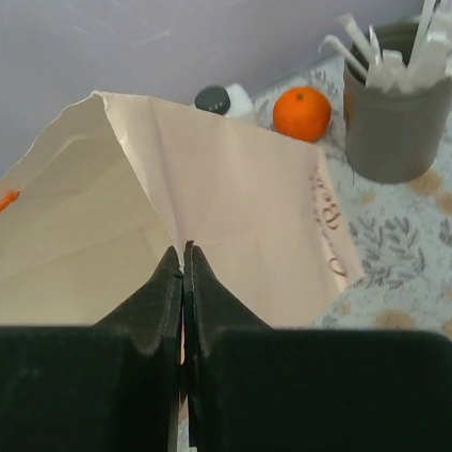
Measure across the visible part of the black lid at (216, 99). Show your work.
Real size ≈ 3.5 cm
Endpoints: (196, 95), (229, 102)
Size in the image = √((229 − 196)² + (102 − 95)²) = 34 px
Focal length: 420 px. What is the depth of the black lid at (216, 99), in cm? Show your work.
Depth = focal length × real size ÷ size in the image = 420 × 3.5 ÷ 34 = 43.2 cm
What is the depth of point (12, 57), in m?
0.523
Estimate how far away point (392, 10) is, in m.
0.668
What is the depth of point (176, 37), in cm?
58.0
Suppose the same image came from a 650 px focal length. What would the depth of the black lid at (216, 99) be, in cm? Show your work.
Depth = focal length × real size ÷ size in the image = 650 × 3.5 ÷ 34 = 66.9 cm
